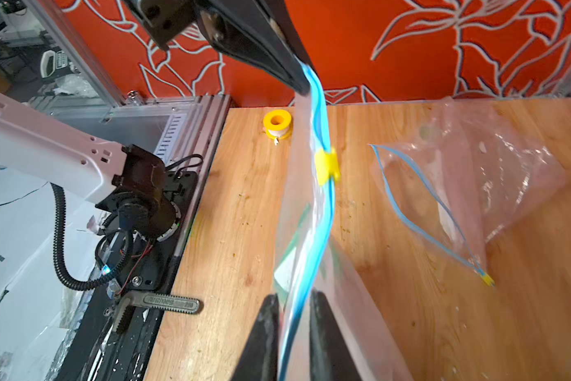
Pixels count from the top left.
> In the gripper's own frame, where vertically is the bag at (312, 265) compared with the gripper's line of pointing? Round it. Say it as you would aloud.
Up two centimetres.
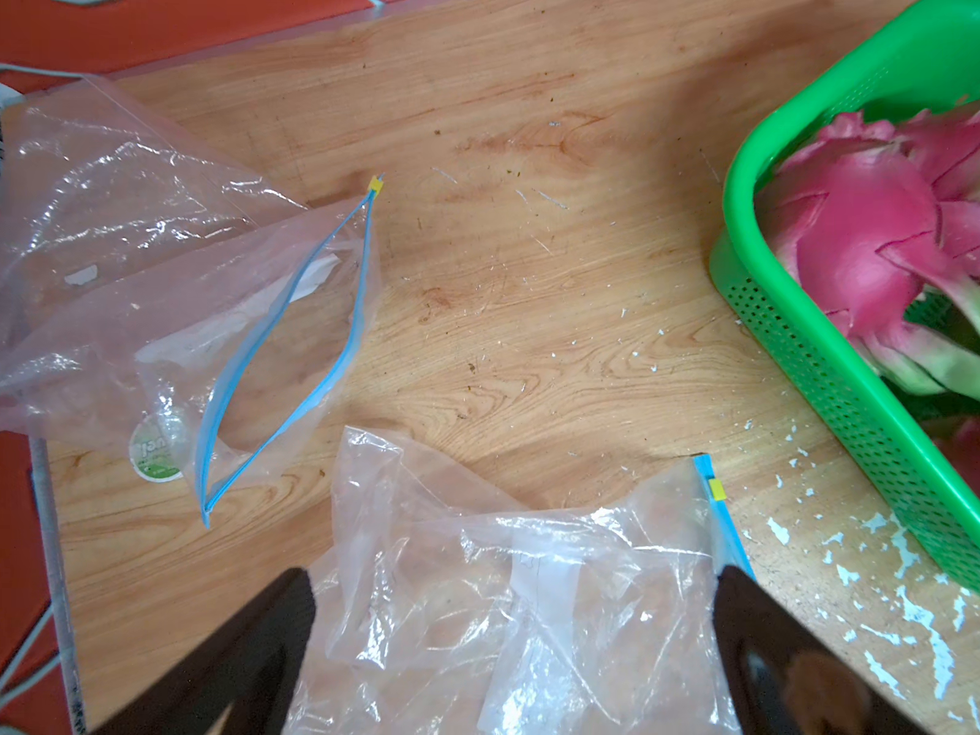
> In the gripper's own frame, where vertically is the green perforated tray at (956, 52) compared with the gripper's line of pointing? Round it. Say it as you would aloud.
Up fourteen centimetres.
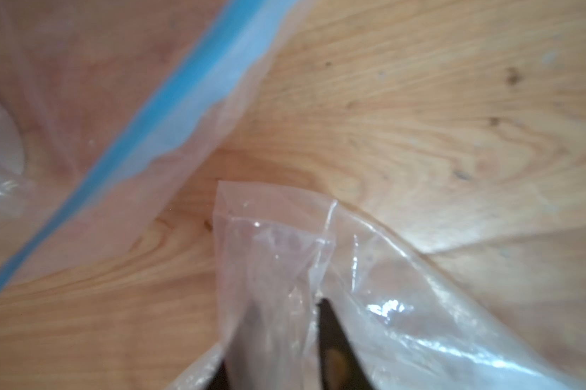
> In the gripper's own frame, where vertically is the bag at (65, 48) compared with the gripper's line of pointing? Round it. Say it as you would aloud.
Up nine centimetres.
